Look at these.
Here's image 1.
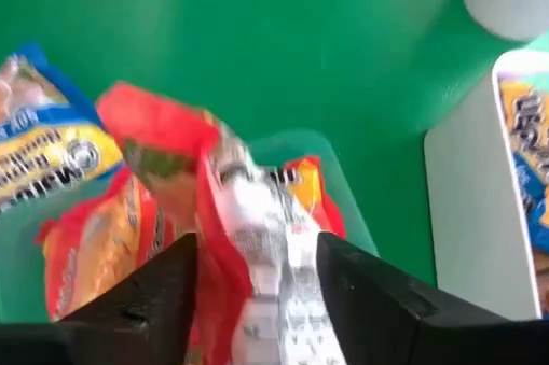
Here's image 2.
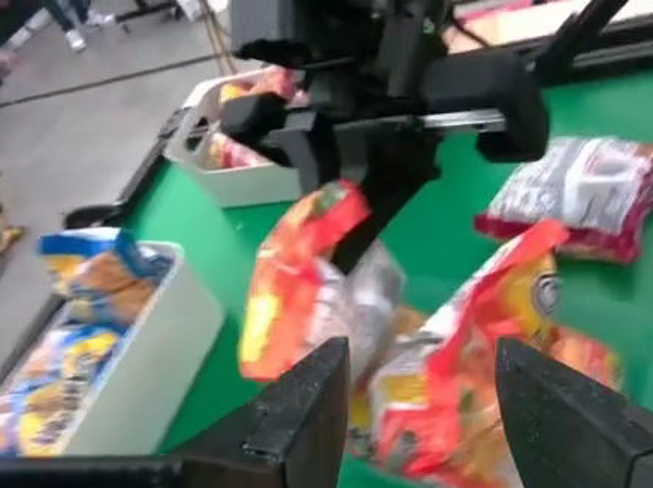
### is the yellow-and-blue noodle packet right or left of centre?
left

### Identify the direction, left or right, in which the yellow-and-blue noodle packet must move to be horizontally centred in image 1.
left

